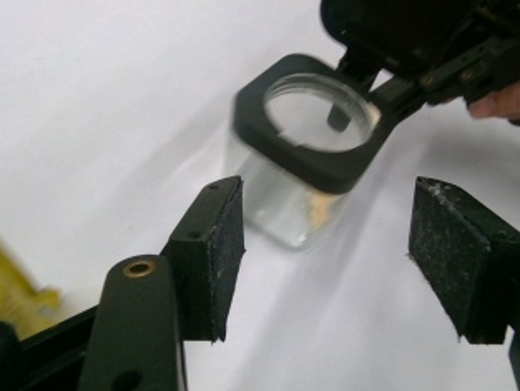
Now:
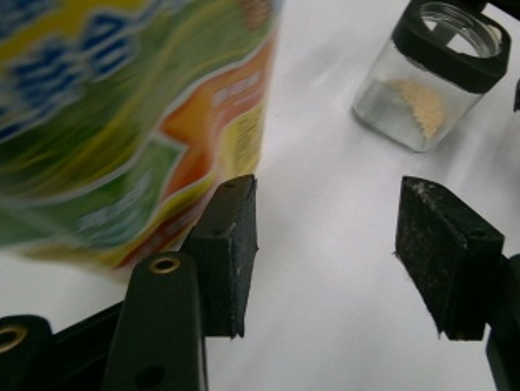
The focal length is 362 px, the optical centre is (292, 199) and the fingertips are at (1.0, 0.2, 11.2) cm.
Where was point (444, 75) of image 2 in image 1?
[292, 171]
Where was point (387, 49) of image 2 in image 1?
[233, 137]
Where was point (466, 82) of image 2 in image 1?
[322, 180]
